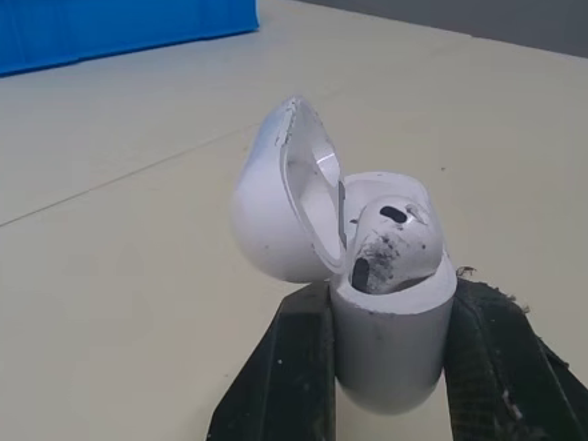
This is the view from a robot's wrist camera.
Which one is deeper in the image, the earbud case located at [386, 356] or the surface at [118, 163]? The surface at [118, 163]
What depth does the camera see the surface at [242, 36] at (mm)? 582 millimeters
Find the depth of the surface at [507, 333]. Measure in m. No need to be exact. 0.07 meters
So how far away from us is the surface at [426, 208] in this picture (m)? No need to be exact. 0.08 meters
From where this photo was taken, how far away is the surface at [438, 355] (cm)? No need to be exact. 8 centimeters
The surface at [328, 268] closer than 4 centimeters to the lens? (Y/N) N
